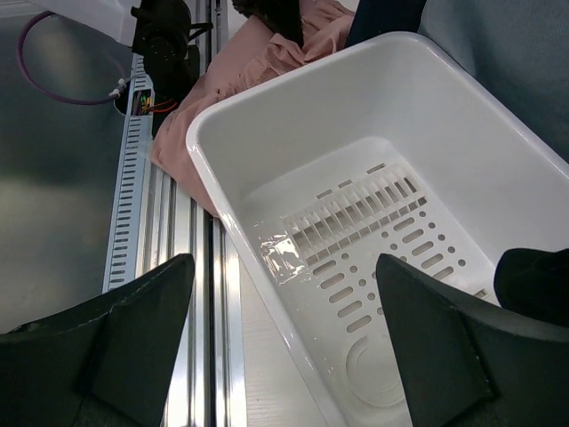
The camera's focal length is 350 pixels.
the perforated bin located at 293,116 z distance from camera	389 millimeters
the point at 430,14 depth (from camera)	328 millimeters
closer: the point at 195,144 or the point at 395,314	the point at 395,314
